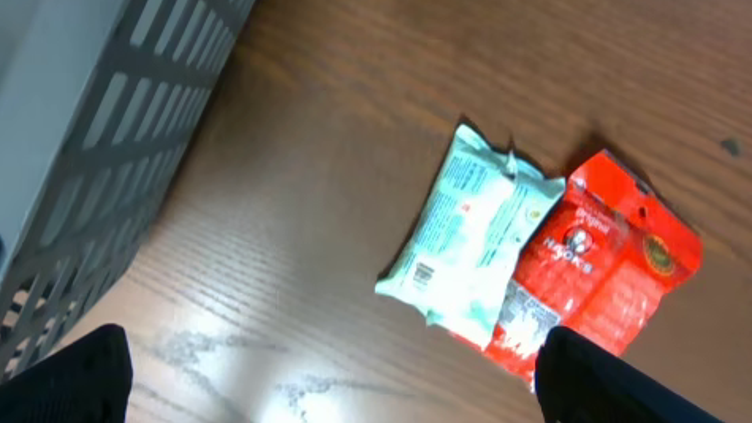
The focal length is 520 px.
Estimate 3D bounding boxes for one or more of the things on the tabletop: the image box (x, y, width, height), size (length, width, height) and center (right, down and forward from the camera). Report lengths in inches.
white plastic packet: [375, 124, 190, 225]; [5.2, 3.2, 1.2]; [2.6, 0.6, 14.5] in

